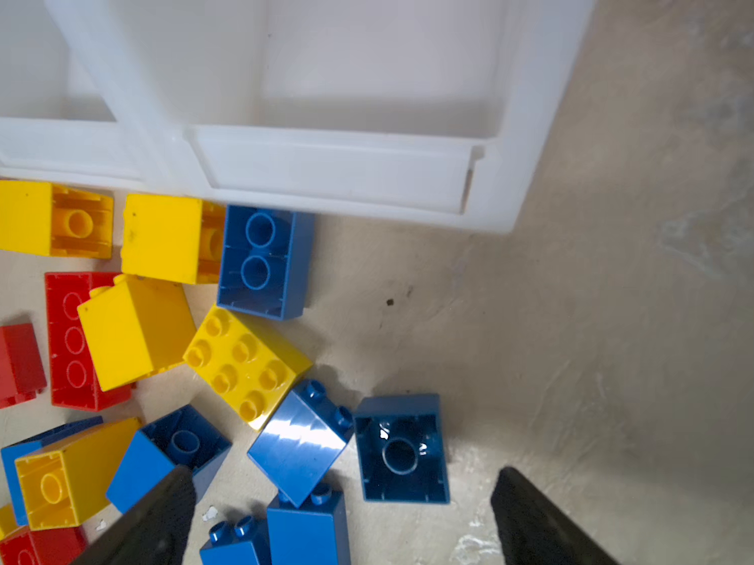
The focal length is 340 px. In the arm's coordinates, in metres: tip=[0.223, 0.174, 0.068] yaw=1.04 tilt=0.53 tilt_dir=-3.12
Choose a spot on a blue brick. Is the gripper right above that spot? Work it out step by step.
Blue brick: at (180, 439)
Where the gripper would land: (375, 436)
Offset right in the image ≈ -0.099 m
Offset up in the image ≈ -0.015 m
Image right, in the arm's axes = (cos(yaw), sin(yaw)) = (cos(1.04), sin(1.04)) = (0.506, 0.862)
Image up, in the arm's axes = (-sin(yaw), cos(yaw)) = (-0.862, 0.506)
Move = offset right · image right + offset up · image up = -0.099 · (0.506, 0.862) + (-0.015) · (-0.862, 0.506) = (-0.037, -0.093) m
Goal = tip + move = (0.223, 0.174) + (-0.037, -0.093) = (0.186, 0.081) m
Length of the move = √((-0.037)² + (-0.093)²) = 0.100 m
Lined up (within 0.02 m)? 0.100 ≥ 0.02, so no
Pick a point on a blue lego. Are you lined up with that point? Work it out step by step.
Blue lego: at (264, 278)
Where the gripper would land: (375, 436)
Offset right in the image ≈ -0.051 m
Offset up in the image ≈ 0.058 m
Image right, in the arm's axes = (cos(yaw), sin(yaw)) = (cos(1.04), sin(1.04)) = (0.506, 0.862)
Image up, in the arm's axes = (-sin(yaw), cos(yaw)) = (-0.862, 0.506)
Move = offset right · image right + offset up · image up = -0.051 · (0.506, 0.862) + 0.058 · (-0.862, 0.506) = (-0.076, -0.015) m
Goal = tip + move = (0.223, 0.174) + (-0.076, -0.015) = (0.147, 0.159) m
Length of the move = √((-0.076)² + (-0.015)²) = 0.077 m
Lined up (within 0.02 m)? 0.077 ≥ 0.02, so no
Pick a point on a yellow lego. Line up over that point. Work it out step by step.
Yellow lego: at (49, 219)
Where the gripper would land: (375, 436)
Offset right in the image ≈ -0.154 m
Offset up in the image ≈ 0.084 m
Image right, in the arm's axes = (cos(yaw), sin(yaw)) = (cos(1.04), sin(1.04)) = (0.506, 0.862)
Image up, in the arm's axes = (-sin(yaw), cos(yaw)) = (-0.862, 0.506)
Move = offset right · image right + offset up · image up = -0.154 · (0.506, 0.862) + 0.084 · (-0.862, 0.506) = (-0.150, -0.090) m
Goal = tip + move = (0.223, 0.174) + (-0.150, -0.090) = (0.073, 0.084) m
Length of the move = √((-0.150)² + (-0.090)²) = 0.175 m
Lined up before moving (within 0.02 m)? 0.175 ≥ 0.02, so no
